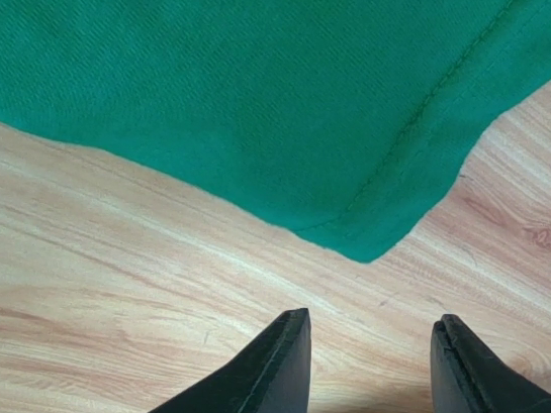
The estimated depth of pixel 199,46 from the camera is 13.2 centimeters.
In the comparison between pixel 270,71 and pixel 389,286, the closer to the camera is pixel 270,71.
From the lens, pixel 340,212 is about 16.2 centimeters away.
Seen from the camera, pixel 445,255 lies at a depth of 18.5 centimeters.
The camera is separated from pixel 467,204 by 17.3 centimeters.
Pixel 426,157 appears at a camera distance of 15.5 centimeters.
